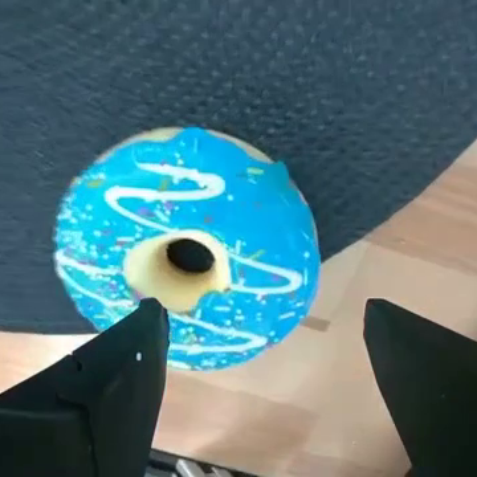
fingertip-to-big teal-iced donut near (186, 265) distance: 4 centimetres
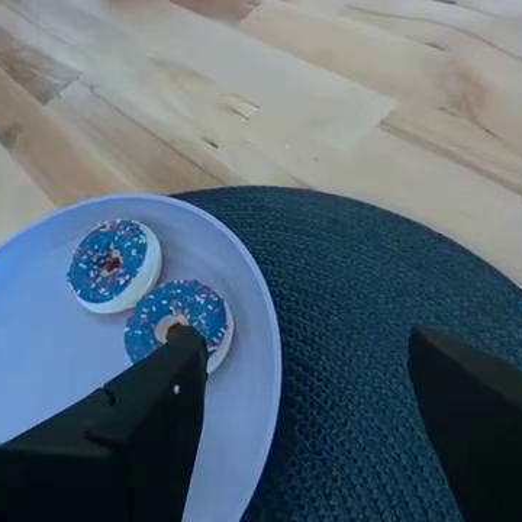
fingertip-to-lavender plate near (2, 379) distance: 19 centimetres
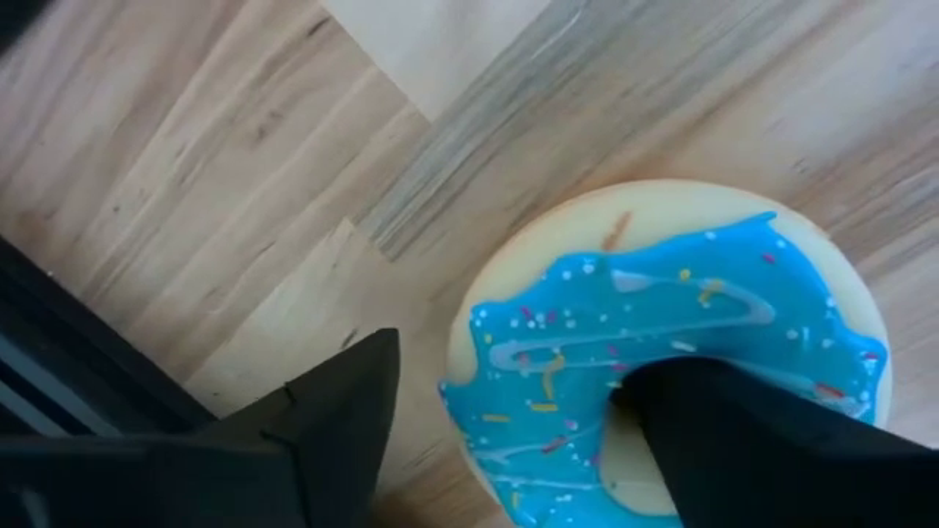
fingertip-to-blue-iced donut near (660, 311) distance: 4 centimetres
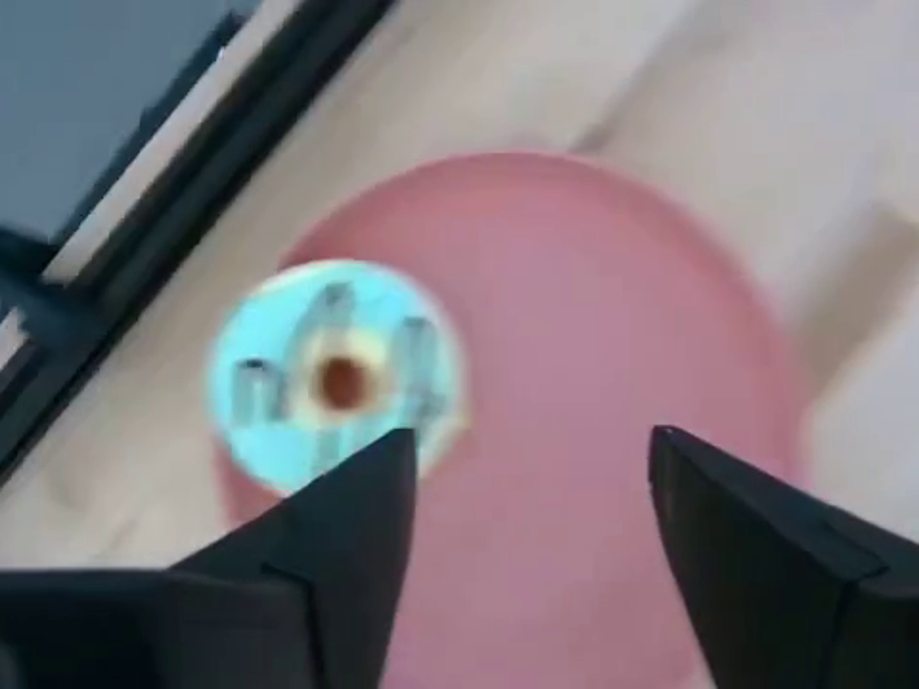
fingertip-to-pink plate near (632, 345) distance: 13 centimetres
